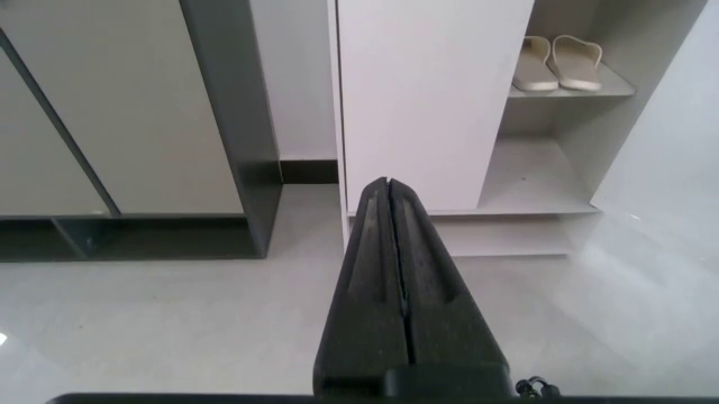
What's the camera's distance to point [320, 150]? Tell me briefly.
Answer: I'd estimate 1.035m.
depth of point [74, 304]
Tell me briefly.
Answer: I'd estimate 0.817m.
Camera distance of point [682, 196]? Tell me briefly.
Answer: It's 0.641m away.
